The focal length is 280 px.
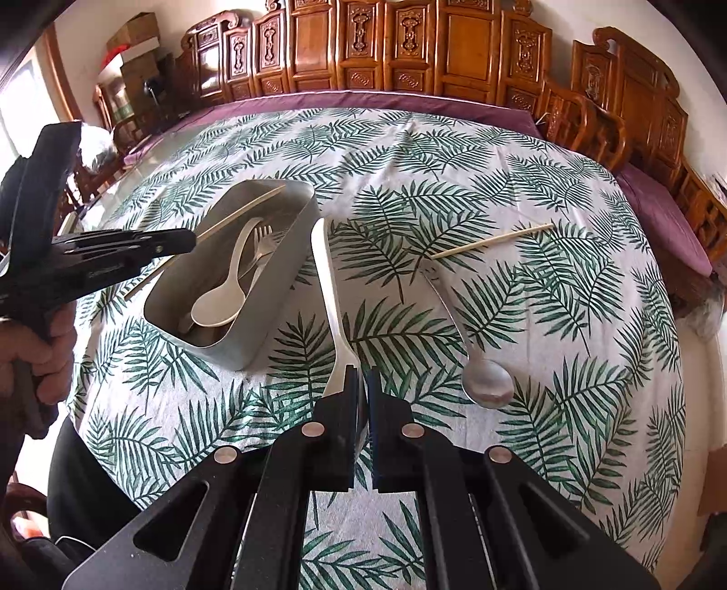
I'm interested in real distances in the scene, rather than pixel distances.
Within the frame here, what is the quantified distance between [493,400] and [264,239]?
27.7 cm

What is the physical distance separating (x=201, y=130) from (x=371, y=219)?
73.3 cm

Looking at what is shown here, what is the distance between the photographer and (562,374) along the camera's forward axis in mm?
207

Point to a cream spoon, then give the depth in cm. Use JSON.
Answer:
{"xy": [329, 290], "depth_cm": 15.4}

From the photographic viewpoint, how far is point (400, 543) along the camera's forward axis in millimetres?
151

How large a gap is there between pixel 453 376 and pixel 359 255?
157mm

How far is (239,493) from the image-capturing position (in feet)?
0.190

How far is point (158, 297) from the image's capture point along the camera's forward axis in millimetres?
230

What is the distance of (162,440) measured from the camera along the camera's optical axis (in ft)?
0.647

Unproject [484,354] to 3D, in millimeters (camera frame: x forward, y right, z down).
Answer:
(227, 108, 42)

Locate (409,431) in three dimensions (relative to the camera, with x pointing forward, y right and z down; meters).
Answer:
(0.079, 0.015, 0.038)

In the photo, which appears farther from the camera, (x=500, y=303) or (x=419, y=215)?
(x=419, y=215)

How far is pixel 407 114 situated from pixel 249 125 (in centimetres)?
39.4

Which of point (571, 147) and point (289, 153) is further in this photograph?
point (571, 147)

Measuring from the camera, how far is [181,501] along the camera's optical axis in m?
0.046

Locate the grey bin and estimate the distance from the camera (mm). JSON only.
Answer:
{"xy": [291, 253], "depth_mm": 260}

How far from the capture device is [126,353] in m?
0.248

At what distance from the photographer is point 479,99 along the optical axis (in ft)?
2.802
